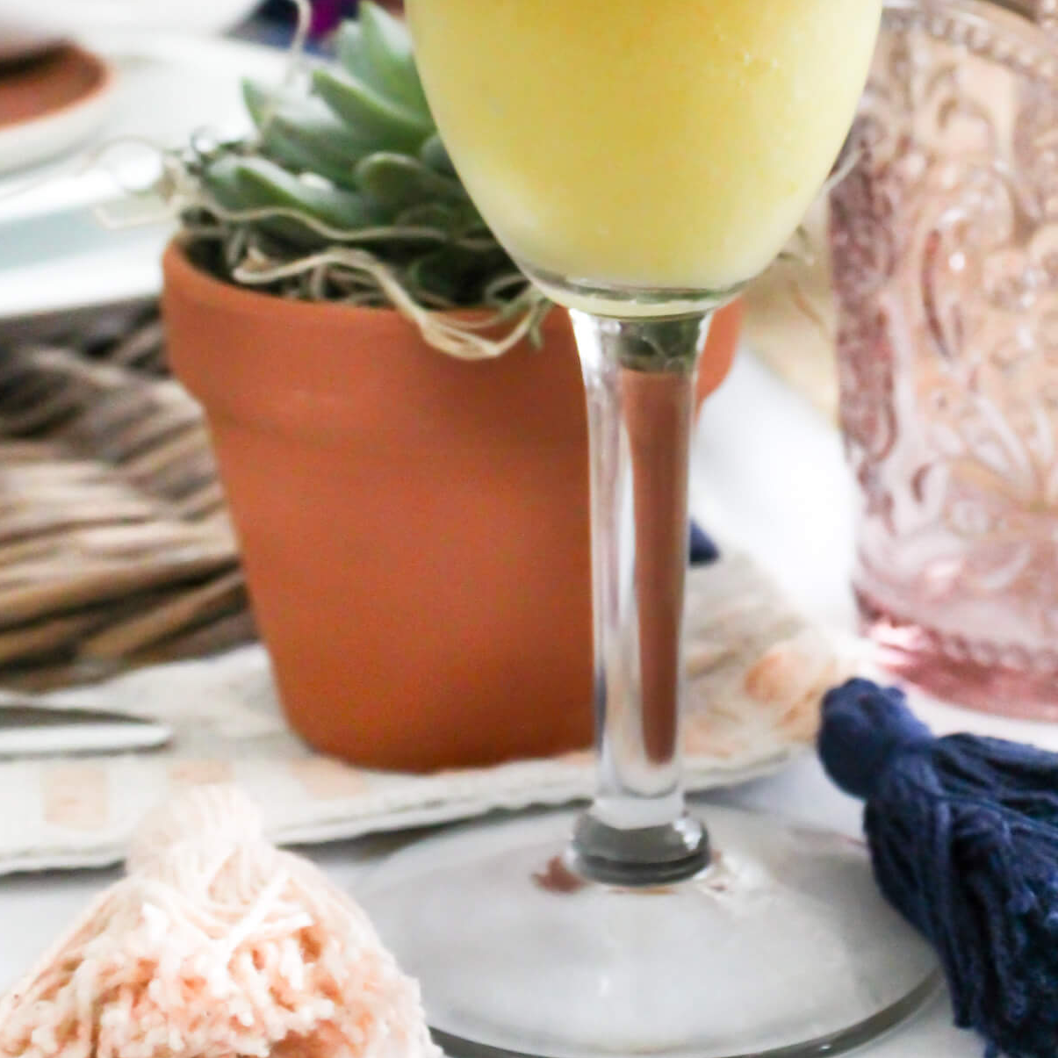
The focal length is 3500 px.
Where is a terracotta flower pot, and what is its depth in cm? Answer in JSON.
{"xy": [405, 521], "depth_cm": 45.5}
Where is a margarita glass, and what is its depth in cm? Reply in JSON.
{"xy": [643, 151], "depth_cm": 39.9}
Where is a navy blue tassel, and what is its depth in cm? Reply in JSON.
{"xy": [1056, 880], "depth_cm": 39.9}
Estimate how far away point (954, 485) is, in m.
0.509
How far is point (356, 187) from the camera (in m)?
0.469
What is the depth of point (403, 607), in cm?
45.7
